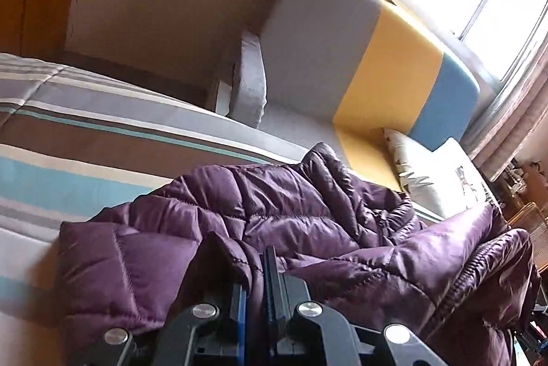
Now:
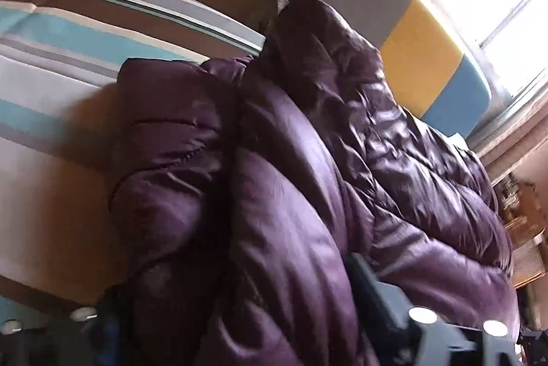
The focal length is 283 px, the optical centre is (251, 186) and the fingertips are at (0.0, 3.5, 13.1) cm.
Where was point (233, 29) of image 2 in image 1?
[179, 120]
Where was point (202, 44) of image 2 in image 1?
[142, 156]
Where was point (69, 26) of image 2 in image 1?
[15, 168]
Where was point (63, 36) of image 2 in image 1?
[12, 184]
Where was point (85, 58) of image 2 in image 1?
[33, 209]
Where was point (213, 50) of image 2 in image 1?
[153, 161]
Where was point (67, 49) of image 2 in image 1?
[17, 200]
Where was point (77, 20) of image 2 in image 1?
[23, 158]
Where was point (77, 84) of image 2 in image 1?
[30, 243]
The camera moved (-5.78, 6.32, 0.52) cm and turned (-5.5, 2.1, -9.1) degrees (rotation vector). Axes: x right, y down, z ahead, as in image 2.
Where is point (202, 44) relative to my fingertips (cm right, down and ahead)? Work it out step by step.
Match in image 1: (142, 156)
Lens distortion: significant, but it mostly cancels in the depth
Corrected for the turn = (142, 156) rotated by (5.5, -2.1, 9.1) degrees = (136, 109)
Shift in x = 136 − 202 = -66 px
Pixels from centre = 136 − 251 = -115 px
Depth = (focal length × move right − pixels from centre × move ahead) ÷ shift = (283 × (-5.78) − (-115) × 0.52) ÷ (-66) = (-1635.74 − (-59.8)) ÷ (-66) = -1575.94 ÷ (-66) = 23.9 cm
Right of the camera ≈ -4.7 cm
Down from the camera ≈ -13.3 cm
From the fingertips = (right, down, depth) − fingertips = (-4.7, -13.3, 23.9) − (0.0, 3.5, 13.1) = (-4.7, -16.8, 10.8) cm
Between the fingers? no
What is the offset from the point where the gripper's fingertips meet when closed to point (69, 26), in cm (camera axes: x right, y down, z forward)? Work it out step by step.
Match in image 1: (15, 168)
Lens distortion: too large to triangulate
Depth ≈ 16.3 cm
Right of the camera ≈ -14.6 cm
Down from the camera ≈ -12.8 cm
From the fingertips = (right, down, depth) − fingertips = (-14.6, -12.8, 16.3) − (0.0, 3.5, 13.1) = (-14.6, -16.3, 3.2) cm
Between the fingers? no
